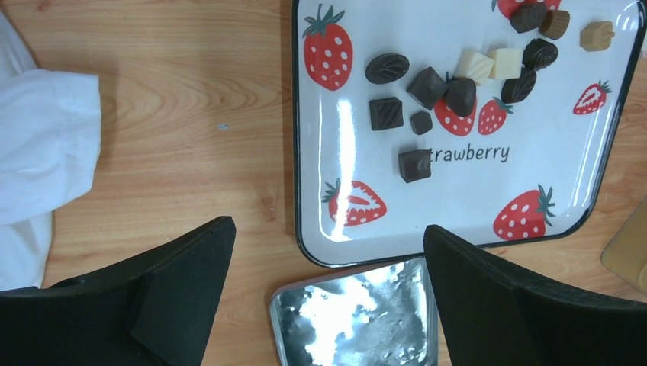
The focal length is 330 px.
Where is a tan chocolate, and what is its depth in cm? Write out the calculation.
Pixel: (596, 36)
Edge pixels: (597, 21), (597, 50)
Size in the image = 50 − 21 = 29 px
Real size ≈ 2.6 cm
Distance = focal length × real size ÷ size in the image = 330 × 2.6 ÷ 29 = 29.6 cm
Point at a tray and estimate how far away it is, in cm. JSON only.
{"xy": [540, 159], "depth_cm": 35.9}
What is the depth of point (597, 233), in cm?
42.5
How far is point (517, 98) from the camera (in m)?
0.31
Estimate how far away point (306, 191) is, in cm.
29.6
